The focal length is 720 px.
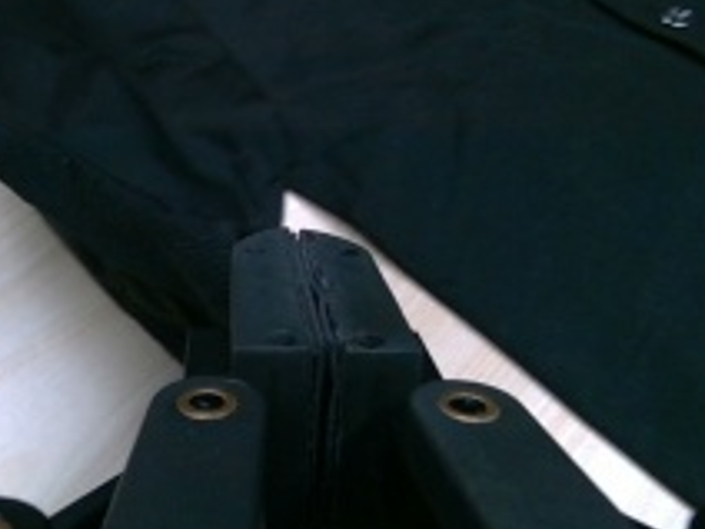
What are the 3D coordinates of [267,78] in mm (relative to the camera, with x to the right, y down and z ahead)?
(-34, -72, 279)

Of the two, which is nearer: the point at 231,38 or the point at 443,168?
the point at 443,168

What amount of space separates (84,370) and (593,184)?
18.6 centimetres

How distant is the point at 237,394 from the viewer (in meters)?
0.08

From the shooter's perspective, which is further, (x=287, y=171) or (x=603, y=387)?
(x=287, y=171)

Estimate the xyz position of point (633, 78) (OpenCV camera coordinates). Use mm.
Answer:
(106, -72, 298)

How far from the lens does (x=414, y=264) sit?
247 mm

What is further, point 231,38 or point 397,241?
point 231,38

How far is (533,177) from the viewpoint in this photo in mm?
269

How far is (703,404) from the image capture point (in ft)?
0.78

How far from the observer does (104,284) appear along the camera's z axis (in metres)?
0.23

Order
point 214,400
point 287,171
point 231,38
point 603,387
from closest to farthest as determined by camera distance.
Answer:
point 214,400, point 603,387, point 287,171, point 231,38

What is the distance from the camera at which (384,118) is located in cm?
27.5

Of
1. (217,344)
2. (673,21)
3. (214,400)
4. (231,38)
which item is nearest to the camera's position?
(214,400)

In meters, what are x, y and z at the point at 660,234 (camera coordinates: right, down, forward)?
(0.102, -0.010, 0.263)

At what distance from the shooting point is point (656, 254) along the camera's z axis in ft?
0.85

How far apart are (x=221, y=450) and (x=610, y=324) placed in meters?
0.20

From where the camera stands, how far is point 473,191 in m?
0.26

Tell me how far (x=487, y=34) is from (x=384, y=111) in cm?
6.0

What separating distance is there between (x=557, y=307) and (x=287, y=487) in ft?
0.57

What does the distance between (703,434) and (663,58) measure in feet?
0.49

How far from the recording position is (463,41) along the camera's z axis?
0.981 ft

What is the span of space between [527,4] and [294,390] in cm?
26.9
